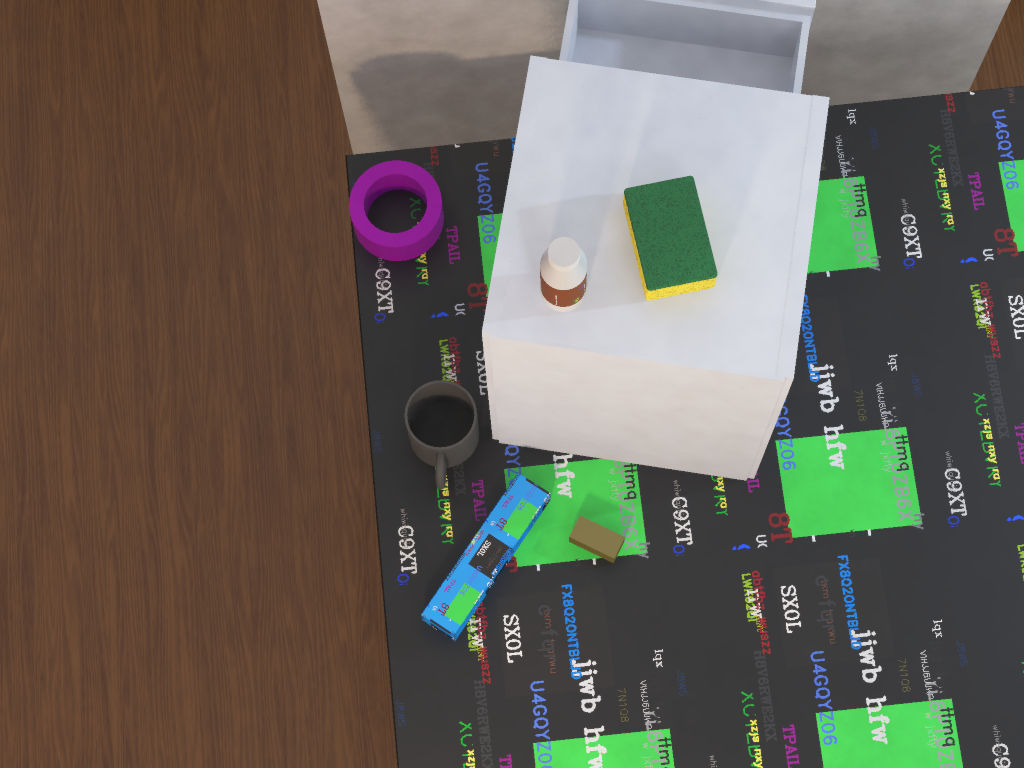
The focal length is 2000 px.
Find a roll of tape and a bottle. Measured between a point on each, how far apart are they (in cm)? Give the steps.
Roll of tape: at (390, 181), depth ≈ 241.2 cm
Bottle: at (563, 275), depth ≈ 188.8 cm
Offset across the image ≈ 24.2 cm
Depth offset = 241.2 − 188.8 = 52.4 cm
Straight-line distance = √(offset across the image² + depth offset²) = √(24.2² + 52.4²) = 57.7 cm
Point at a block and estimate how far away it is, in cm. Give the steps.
Position in the image: (596, 539)
Edges: (573, 528), (619, 550)
Size in pixels = √((619 − 573)² + (550 − 528)²) = 51 px
Actual size ≈ 5.8 cm
Depth = focal length × actual size ÷ size in pixels = 2000 × 5.8 ÷ 51 = 227.5 cm
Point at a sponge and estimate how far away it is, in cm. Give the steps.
Position in the image: (669, 238)
Edges: (656, 182), (683, 293)
Size in pixels = √((683 − 656)² + (293 − 182)²) = 114 px
Actual size ≈ 11.5 cm
Depth = focal length × actual size ÷ size in pixels = 2000 × 11.5 ÷ 114 = 201.8 cm
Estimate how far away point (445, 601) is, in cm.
225.1
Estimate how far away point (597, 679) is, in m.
2.259
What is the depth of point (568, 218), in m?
1.999
